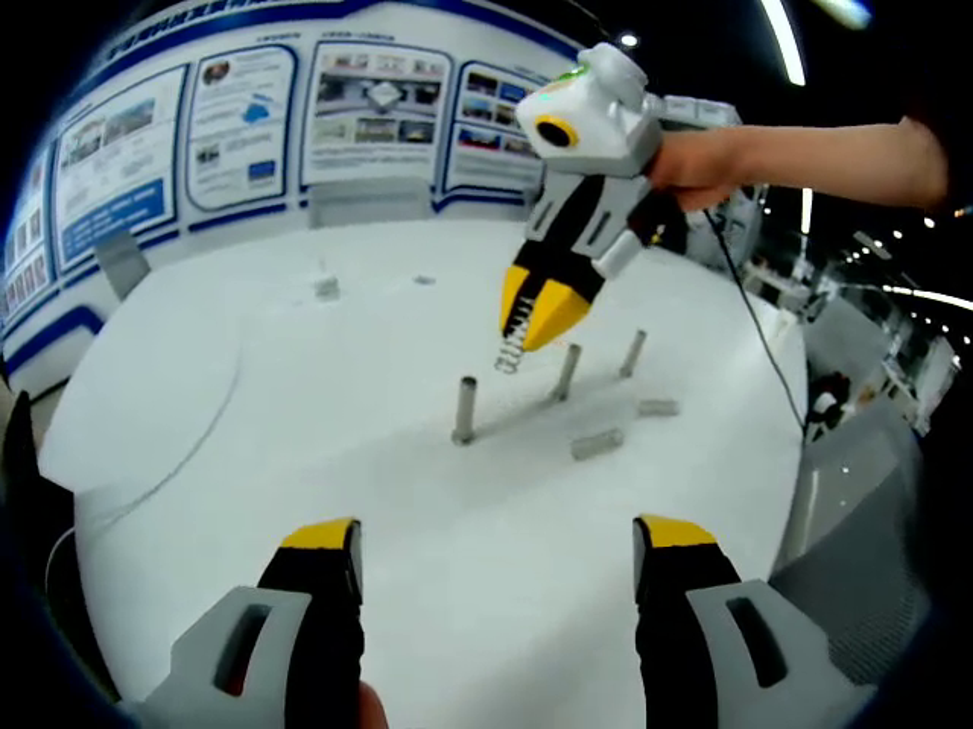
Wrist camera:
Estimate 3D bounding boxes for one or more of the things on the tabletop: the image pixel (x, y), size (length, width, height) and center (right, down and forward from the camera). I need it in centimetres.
- metal peg: [462, 433], [1.5, 1.2, 5.8], [-1.5, 3.6, 23.6] cm

